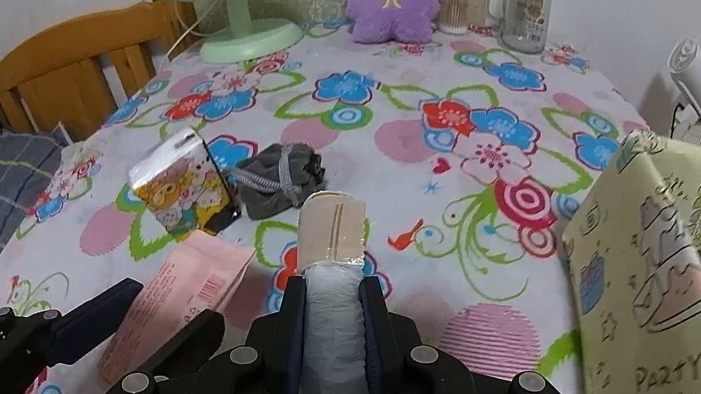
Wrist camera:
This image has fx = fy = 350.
| the purple plush @ <392, 0> depth from viewpoint | 0.436 m. |
| the flowery cloth @ <471, 146> depth from viewpoint | 0.280 m. |
| the grey cloth @ <275, 180> depth from viewpoint | 0.229 m. |
| the grey cloth @ <275, 180> width estimate | 0.060 m. |
| the flowery cloth @ <471, 146> ↔ the grey cloth @ <275, 180> distance | 0.167 m. |
